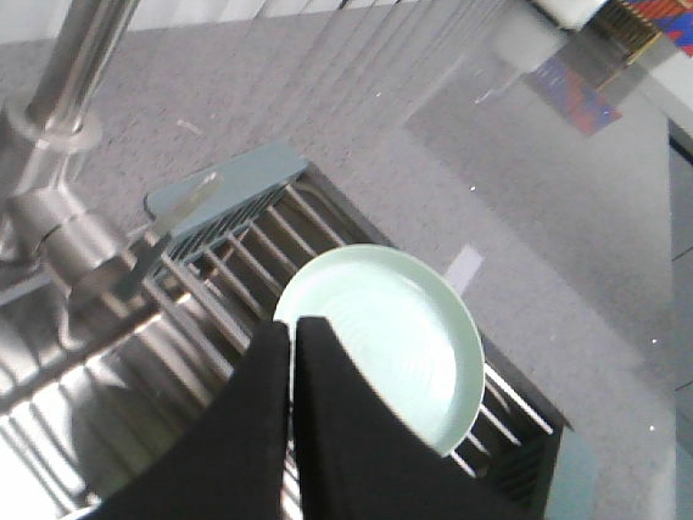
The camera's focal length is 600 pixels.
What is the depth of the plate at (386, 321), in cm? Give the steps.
True span ≈ 17.6 cm
Endpoints: (311, 260), (481, 398)
Span in the image = √((481 − 311)² + (398 − 260)²) = 219 px
Distance from the camera = focal length × true span / span in the image = 600 × 17.6 / 219 = 48.2 cm
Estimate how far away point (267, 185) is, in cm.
49.6
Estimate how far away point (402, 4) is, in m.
1.058
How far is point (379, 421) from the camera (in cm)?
8.0
